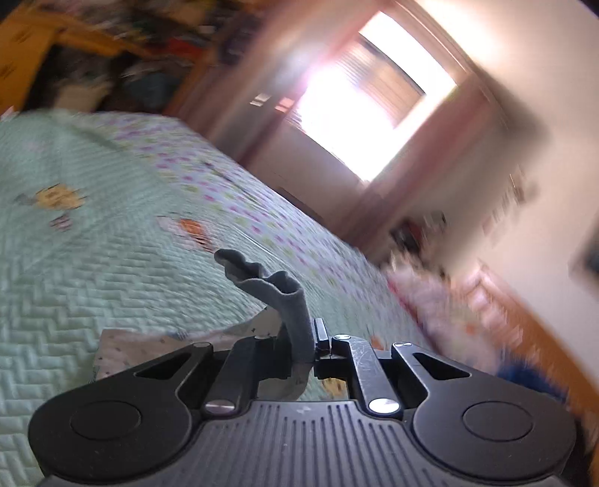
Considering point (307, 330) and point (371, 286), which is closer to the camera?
point (307, 330)

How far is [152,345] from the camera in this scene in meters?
0.287

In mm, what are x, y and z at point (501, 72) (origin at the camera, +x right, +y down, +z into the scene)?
(1749, -1643, 1570)

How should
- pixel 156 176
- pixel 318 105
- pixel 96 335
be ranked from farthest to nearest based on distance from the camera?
pixel 318 105, pixel 156 176, pixel 96 335

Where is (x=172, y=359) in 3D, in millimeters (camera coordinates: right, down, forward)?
(-41, 31, 77)

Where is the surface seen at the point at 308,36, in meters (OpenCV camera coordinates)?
(0.042, -1.747, 1.684)

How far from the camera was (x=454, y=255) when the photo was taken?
2.141 meters

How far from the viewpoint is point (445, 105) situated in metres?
2.000

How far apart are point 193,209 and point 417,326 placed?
1097 mm

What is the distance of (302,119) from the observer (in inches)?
86.17

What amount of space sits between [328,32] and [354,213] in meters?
1.601

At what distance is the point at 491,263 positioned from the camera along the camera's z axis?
5.771 ft

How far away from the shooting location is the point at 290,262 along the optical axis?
820 mm

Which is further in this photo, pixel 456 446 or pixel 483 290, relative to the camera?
pixel 483 290

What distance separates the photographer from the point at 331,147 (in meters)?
2.323

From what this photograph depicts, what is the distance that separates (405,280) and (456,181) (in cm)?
150.3

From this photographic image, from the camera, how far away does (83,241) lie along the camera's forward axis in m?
0.314

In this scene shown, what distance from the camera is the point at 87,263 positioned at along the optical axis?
0.967 ft

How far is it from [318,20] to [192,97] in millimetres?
1173

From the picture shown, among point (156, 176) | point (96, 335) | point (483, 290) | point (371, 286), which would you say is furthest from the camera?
point (483, 290)

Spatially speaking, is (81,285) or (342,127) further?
(342,127)

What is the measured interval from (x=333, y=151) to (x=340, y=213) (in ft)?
1.824

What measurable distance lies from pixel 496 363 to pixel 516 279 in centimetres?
98.6
